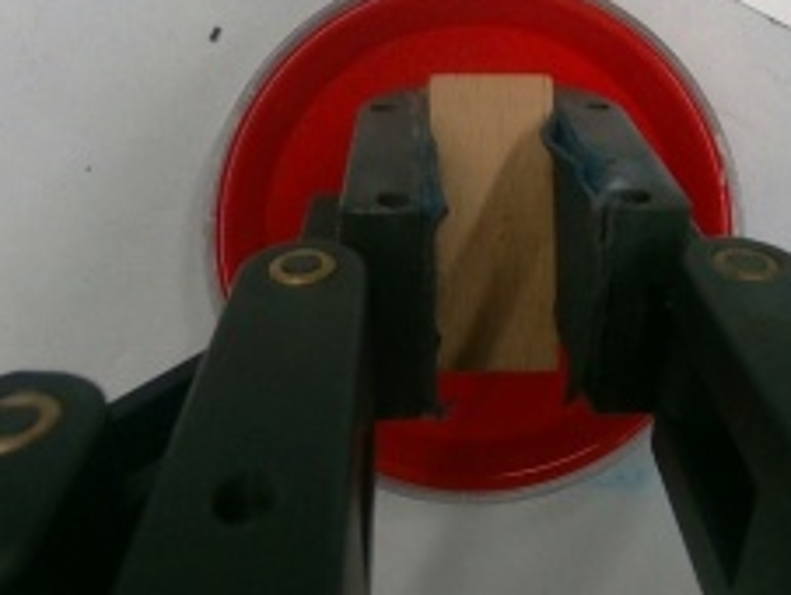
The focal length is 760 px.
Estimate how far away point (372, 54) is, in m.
0.114
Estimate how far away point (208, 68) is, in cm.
12.7
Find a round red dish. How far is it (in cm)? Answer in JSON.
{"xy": [484, 19], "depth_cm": 11.4}
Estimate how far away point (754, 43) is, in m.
0.126
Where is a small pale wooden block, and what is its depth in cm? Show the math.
Position in the image: (488, 106)
Opposite edges: (489, 77), (495, 368)
Span in the image = sqrt((495 - 489)^2 + (368 - 77)^2) = 291 px
True span ≈ 3.9 cm
Depth = focal length * true span / span in the image = 760 * 3.9 / 291 = 10.2 cm
